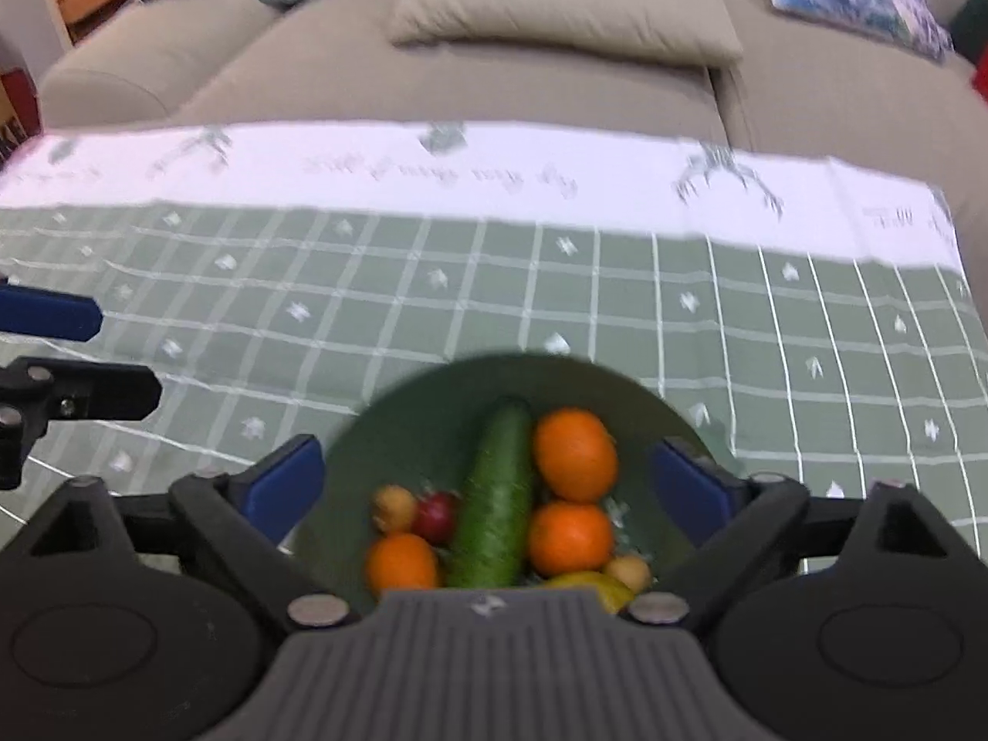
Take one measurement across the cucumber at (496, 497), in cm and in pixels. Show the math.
Physical span ≈ 3.5 cm
Edge pixels: (461, 492), (533, 503)
Span in pixels = √((533 − 461)² + (503 − 492)²) = 73 px
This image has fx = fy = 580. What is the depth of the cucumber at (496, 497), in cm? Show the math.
Distance from the camera = focal length × physical span ÷ span in pixels = 580 × 3.5 ÷ 73 = 27.8 cm
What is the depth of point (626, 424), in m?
0.281
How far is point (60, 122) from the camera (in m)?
0.701
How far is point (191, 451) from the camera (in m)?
0.338
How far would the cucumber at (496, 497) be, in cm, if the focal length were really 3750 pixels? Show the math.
Distance from the camera = focal length × physical span ÷ span in pixels = 3750 × 3.5 ÷ 73 = 179.8 cm
